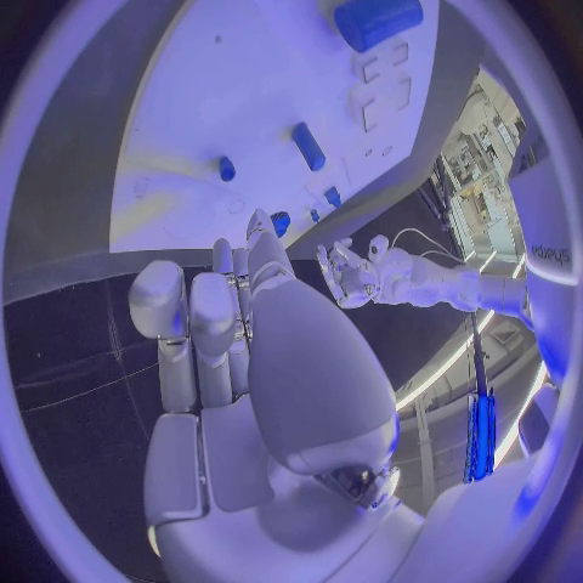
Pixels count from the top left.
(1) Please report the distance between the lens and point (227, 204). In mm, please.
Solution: Point (227, 204) sits about 191 millimeters away.
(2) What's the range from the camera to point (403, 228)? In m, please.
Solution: 0.625 meters, roughly.
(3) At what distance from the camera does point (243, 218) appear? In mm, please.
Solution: Roughly 234 millimeters from the viewpoint.
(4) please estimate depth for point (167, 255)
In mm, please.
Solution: The depth is 207 millimeters.
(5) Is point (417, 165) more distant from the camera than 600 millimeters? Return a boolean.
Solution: false
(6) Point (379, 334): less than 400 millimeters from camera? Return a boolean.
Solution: false
